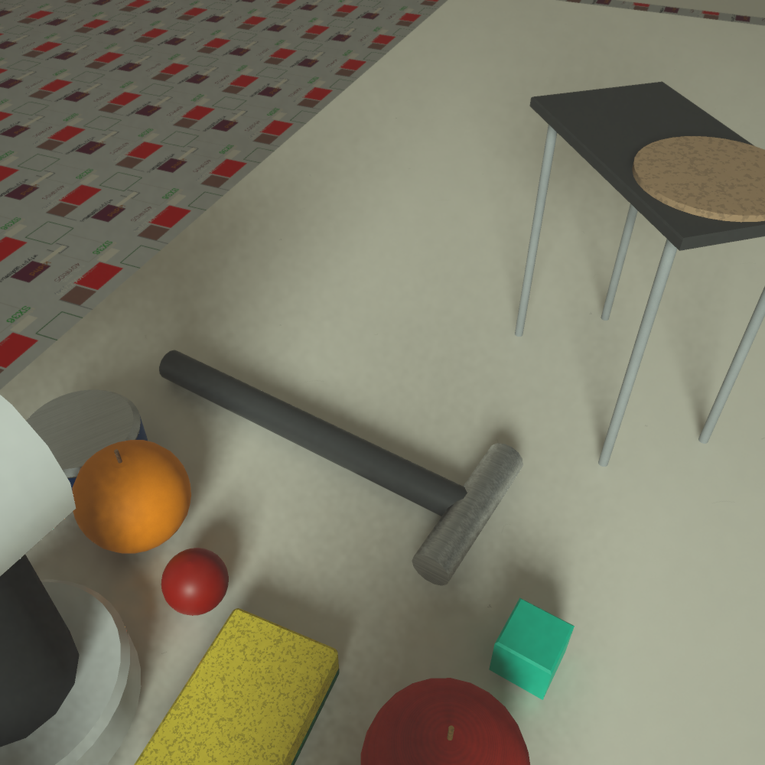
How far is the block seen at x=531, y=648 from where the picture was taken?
Approx. 40.5 cm
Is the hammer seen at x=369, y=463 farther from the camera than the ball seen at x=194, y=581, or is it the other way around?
The hammer
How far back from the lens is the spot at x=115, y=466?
Approx. 45.5 cm
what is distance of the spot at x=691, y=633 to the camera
Approx. 44.8 cm
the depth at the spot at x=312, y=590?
Approx. 46.8 cm
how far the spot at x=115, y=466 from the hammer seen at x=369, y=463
Approx. 16.7 cm
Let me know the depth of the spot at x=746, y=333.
Approx. 49.0 cm
